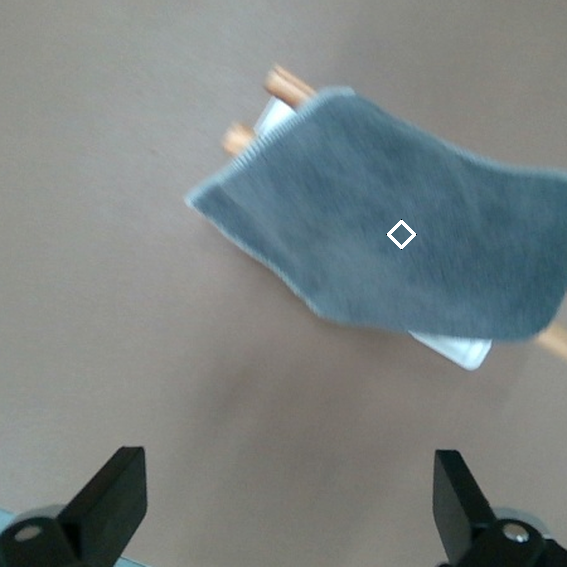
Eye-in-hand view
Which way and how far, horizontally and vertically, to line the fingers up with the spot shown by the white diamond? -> 2.0 inches to the right, 2.9 inches up
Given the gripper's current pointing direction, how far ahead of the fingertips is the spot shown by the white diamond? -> 3.5 inches
